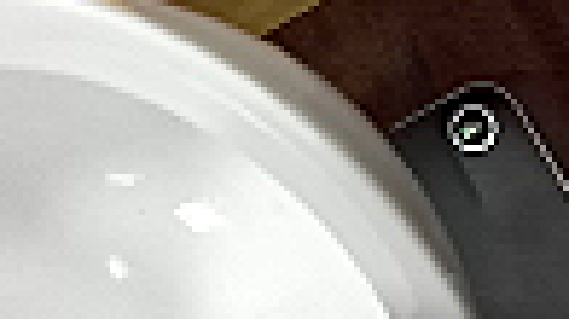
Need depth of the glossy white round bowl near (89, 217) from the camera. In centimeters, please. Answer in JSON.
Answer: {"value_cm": 20.6}
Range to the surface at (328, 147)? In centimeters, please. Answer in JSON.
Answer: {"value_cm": 13.1}
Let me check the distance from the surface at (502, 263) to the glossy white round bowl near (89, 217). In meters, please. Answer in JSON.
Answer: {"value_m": 0.492}
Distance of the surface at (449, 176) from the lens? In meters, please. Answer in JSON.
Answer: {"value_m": 0.616}
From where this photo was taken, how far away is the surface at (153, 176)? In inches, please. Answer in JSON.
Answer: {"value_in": 7.8}
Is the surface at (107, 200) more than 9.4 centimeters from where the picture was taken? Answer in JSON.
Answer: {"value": true}
